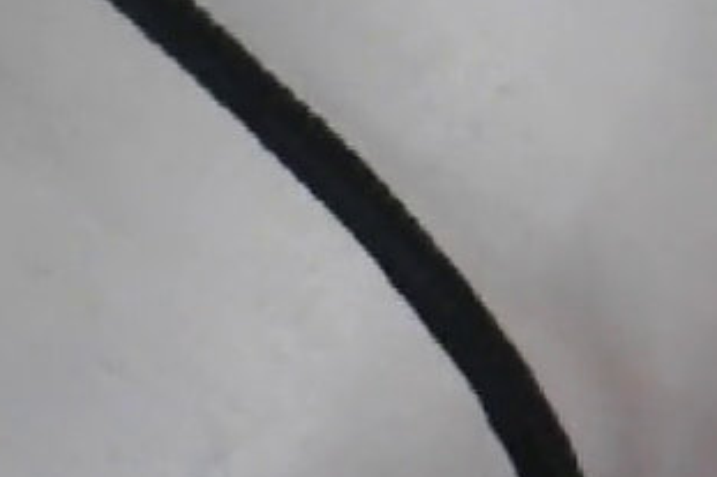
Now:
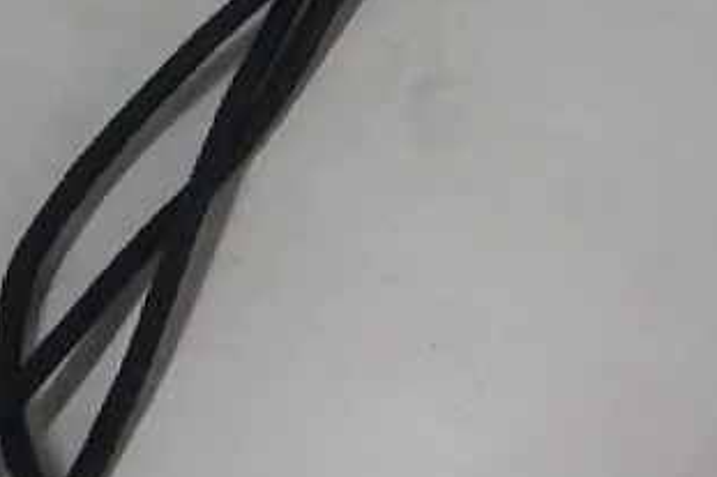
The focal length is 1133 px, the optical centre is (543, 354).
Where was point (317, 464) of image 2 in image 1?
out of view
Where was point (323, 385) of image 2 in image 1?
out of view
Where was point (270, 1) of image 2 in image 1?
out of view
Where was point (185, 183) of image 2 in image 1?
out of view
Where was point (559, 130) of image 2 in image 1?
out of view
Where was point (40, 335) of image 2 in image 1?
out of view
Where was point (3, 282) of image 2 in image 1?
out of view
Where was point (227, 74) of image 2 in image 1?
out of view
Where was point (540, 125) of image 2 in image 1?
out of view
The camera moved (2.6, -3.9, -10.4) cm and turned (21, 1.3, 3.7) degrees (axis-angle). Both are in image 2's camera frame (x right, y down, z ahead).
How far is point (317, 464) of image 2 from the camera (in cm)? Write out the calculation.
In image 1: out of view, so can't triangulate
Estimated depth ≈ 25.6 cm
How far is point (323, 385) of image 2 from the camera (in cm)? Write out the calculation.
In image 1: out of view, so can't triangulate
Estimated depth ≈ 26.1 cm
